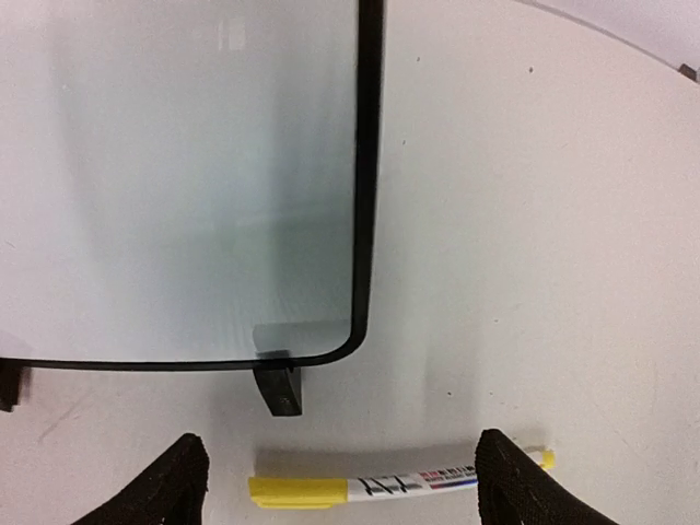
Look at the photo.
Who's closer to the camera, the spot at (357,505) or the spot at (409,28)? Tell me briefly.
That would be the spot at (357,505).

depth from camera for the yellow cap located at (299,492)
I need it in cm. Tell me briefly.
Its depth is about 13.9 cm.

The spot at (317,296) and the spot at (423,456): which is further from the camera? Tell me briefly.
The spot at (423,456) is further away.

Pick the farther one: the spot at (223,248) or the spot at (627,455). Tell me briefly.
The spot at (627,455) is the farther one.

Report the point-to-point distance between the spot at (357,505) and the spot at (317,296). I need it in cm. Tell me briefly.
10.1 cm or so.

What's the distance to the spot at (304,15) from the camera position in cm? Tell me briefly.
About 6.3 cm from the camera.

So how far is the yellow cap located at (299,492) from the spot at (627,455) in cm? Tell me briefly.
roughly 18.1 cm

